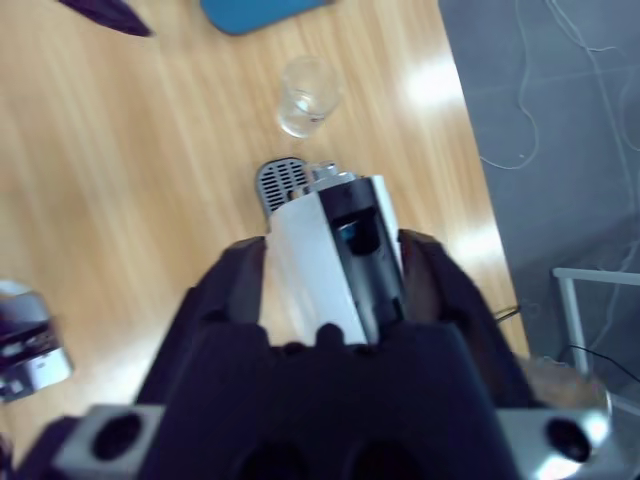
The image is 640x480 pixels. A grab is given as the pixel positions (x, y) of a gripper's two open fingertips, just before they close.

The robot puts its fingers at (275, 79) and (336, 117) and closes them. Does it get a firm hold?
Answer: Yes

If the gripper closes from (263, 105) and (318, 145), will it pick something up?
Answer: No

